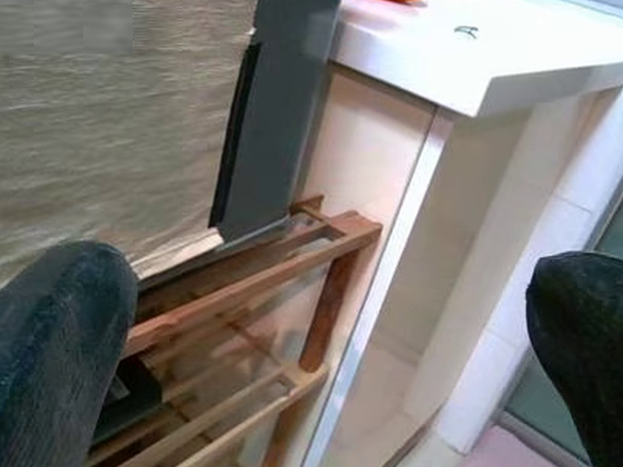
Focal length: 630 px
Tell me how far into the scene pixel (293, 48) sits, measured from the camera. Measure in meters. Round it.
0.40 m or so.
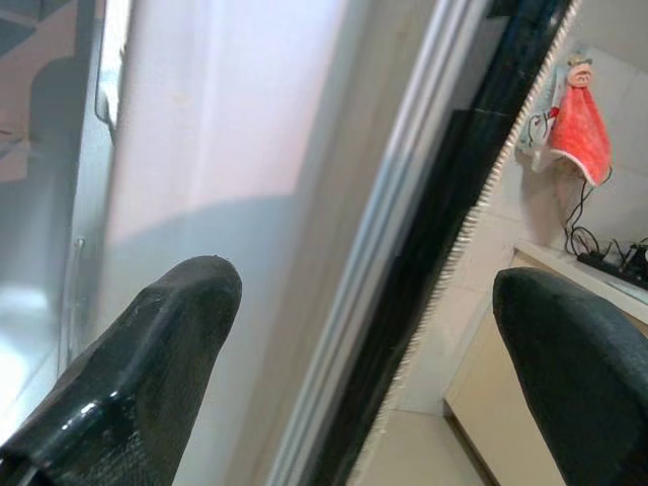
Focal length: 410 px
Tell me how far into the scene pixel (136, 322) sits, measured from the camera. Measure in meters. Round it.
0.06 m or so.
